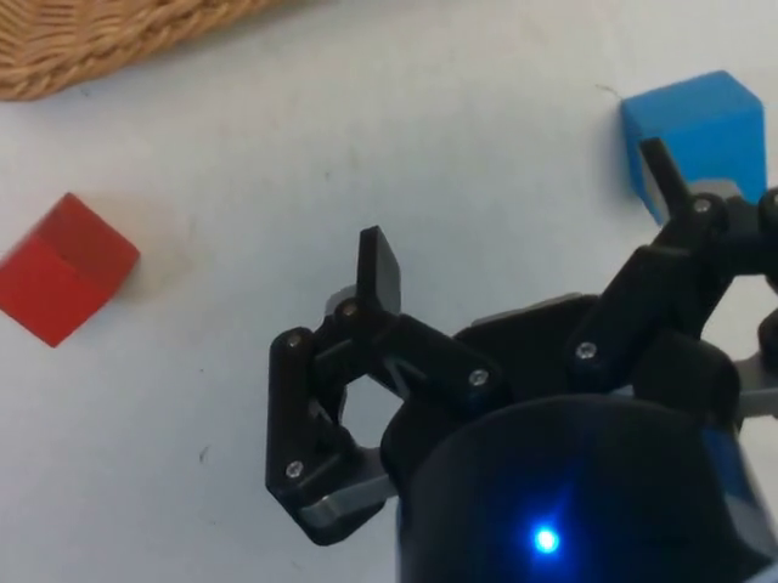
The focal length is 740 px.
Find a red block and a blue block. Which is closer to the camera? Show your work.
Red block: at (61, 286), depth ≈ 37.2 cm
Blue block: at (693, 128), depth ≈ 32.5 cm
Comparison: 32.5 < 37.2
Closer to the camera: blue block
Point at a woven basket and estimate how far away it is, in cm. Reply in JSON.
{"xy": [85, 50], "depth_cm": 29.9}
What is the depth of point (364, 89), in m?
0.37
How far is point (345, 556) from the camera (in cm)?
55.9
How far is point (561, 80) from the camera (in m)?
0.36
